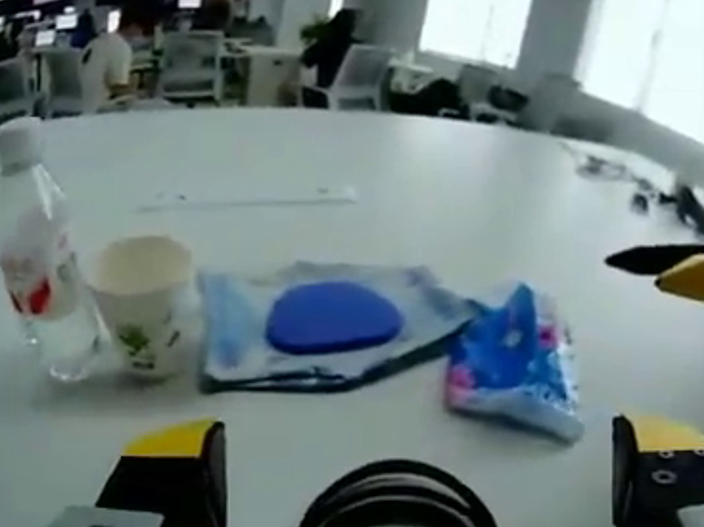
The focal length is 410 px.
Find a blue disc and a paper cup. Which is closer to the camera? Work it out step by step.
Blue disc: pixel (325, 317), depth ≈ 31.3 cm
Paper cup: pixel (142, 297), depth ≈ 19.7 cm
Comparison: 19.7 < 31.3
Closer: paper cup
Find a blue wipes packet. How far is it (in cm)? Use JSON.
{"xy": [513, 359], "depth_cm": 29.8}
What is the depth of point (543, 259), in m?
0.502
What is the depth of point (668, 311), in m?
0.446
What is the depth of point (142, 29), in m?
2.247
